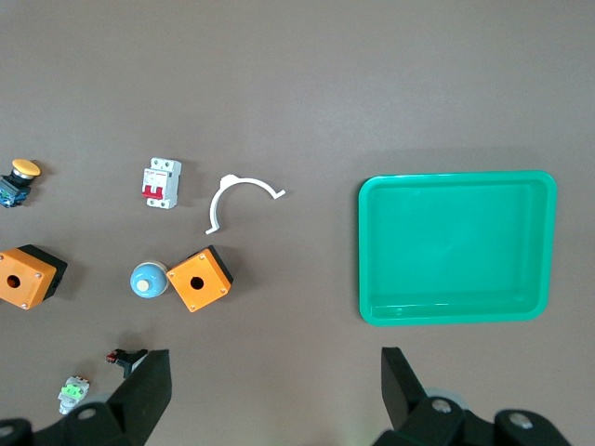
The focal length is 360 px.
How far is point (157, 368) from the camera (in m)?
0.136
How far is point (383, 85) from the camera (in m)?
0.587
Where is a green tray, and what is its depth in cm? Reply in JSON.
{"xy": [456, 245], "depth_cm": 63.4}
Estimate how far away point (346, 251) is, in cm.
63.6
